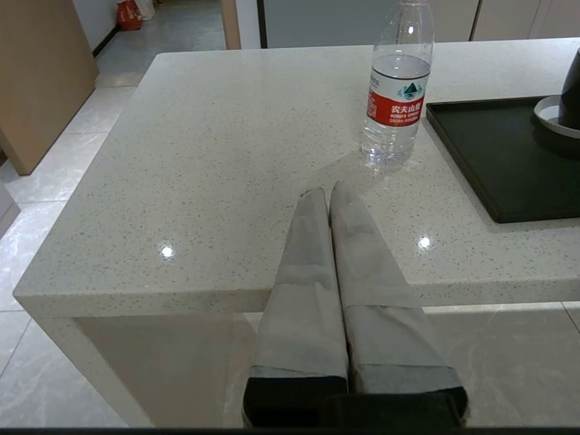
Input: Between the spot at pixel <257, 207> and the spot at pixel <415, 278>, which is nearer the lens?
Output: the spot at pixel <415, 278>
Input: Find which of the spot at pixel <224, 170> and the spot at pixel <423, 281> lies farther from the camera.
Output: the spot at pixel <224, 170>
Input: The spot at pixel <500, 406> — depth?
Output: about 43.7 inches
